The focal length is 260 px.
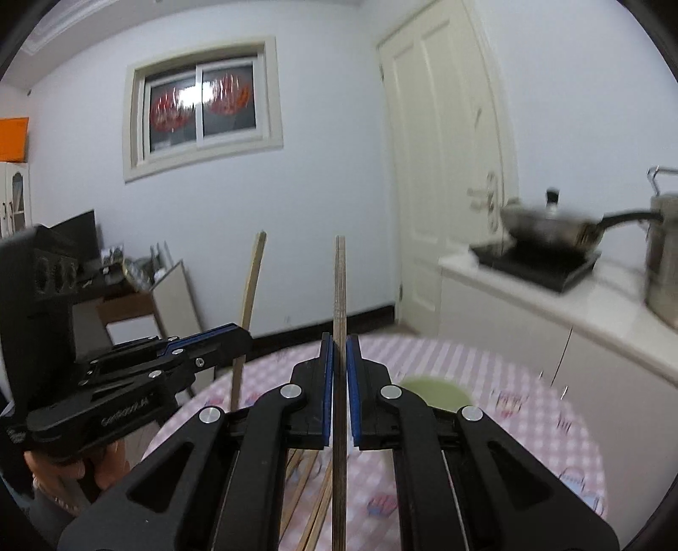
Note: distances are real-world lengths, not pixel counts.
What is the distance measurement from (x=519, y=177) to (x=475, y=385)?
2.737 ft

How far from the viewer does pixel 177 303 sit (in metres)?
1.104

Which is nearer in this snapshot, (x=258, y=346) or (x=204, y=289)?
(x=204, y=289)

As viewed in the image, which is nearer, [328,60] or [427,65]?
[427,65]

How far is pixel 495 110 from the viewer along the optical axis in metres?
0.732

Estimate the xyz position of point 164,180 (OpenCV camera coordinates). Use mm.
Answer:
(-1012, -557, 1211)

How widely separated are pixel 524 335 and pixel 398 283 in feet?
4.590

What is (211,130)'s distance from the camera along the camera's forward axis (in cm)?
128.1

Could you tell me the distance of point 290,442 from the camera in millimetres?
65

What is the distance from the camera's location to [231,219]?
1408 mm

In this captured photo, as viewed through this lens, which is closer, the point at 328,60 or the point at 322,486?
the point at 322,486

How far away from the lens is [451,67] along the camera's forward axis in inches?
32.77

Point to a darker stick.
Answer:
(339, 288)

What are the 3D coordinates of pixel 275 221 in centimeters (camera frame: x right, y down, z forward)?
(-36.8, -32.3, 149.4)

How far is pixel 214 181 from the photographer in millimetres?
1322

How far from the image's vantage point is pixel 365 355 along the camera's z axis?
1.379ft

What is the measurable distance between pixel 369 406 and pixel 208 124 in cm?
172.7

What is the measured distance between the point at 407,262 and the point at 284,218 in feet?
2.664
